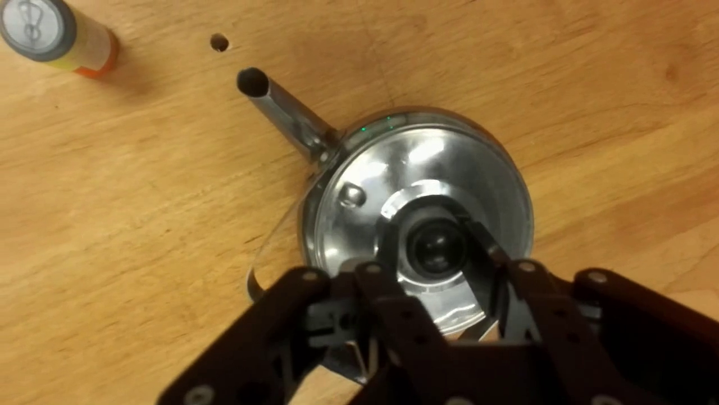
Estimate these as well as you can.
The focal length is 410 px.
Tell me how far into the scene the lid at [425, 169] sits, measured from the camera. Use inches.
6.7 inches

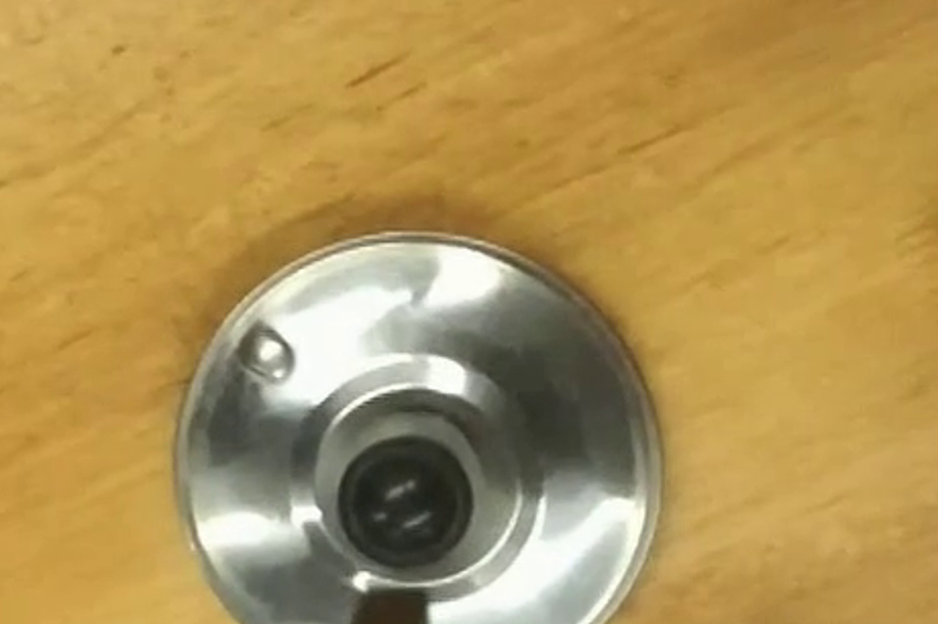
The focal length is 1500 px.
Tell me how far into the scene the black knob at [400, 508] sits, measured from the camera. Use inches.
11.0 inches

